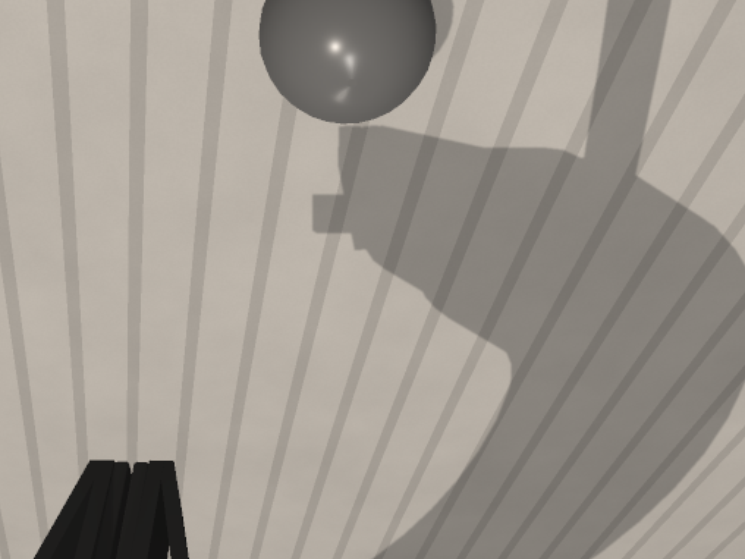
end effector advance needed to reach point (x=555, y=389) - 0.145 meters.
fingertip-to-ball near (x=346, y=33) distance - 0.104 meters.
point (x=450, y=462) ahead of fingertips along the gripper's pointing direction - 0.147 meters.
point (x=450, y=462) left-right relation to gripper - Right.
